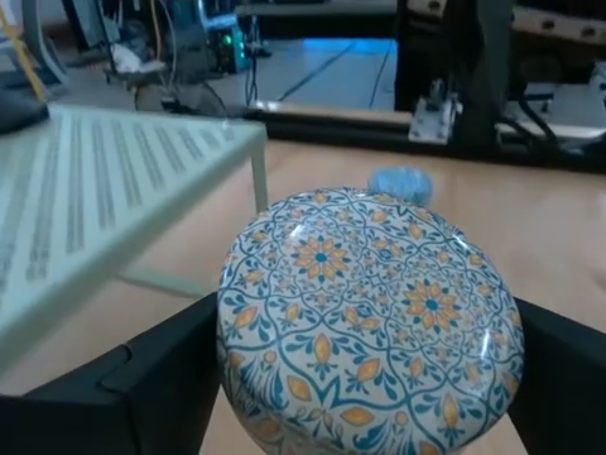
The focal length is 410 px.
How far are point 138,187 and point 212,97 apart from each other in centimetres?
232.8

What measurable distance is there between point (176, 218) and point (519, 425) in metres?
0.14

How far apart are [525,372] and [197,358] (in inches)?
2.62

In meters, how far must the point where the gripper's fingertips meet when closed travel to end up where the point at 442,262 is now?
0.03

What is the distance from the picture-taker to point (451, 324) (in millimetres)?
80

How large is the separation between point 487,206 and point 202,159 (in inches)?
13.07

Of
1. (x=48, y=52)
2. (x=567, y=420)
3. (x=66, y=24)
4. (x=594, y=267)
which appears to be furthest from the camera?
(x=66, y=24)

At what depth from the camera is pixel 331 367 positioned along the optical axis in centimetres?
7.4

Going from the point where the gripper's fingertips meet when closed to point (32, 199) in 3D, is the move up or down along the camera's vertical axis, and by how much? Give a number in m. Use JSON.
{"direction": "up", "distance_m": 0.032}

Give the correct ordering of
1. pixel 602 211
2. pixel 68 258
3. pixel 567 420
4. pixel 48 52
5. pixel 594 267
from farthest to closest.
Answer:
pixel 48 52
pixel 602 211
pixel 594 267
pixel 68 258
pixel 567 420

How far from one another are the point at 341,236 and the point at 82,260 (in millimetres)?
93

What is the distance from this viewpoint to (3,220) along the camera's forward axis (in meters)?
0.16

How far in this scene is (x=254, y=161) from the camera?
25.0 centimetres

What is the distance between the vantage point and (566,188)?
0.46 meters

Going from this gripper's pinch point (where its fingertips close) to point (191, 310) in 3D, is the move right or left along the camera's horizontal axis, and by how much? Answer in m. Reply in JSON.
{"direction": "left", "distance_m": 0.037}

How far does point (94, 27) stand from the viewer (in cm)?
440.0

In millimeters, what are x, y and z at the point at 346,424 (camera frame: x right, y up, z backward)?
(8, -34, -71)

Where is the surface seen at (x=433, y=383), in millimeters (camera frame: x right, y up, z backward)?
(24, -28, -73)

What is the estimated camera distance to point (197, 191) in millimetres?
189

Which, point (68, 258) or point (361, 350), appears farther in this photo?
point (68, 258)

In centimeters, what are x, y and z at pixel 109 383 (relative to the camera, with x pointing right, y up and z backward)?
(-2.9, -2.3, -6.1)

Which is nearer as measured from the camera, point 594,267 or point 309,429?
point 309,429

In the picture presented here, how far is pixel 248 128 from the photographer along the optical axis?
0.801 ft

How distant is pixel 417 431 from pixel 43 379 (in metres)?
0.27

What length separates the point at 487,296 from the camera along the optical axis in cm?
8.5

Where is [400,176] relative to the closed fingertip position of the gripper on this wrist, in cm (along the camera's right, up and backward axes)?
(8.4, 7.0, -29.0)
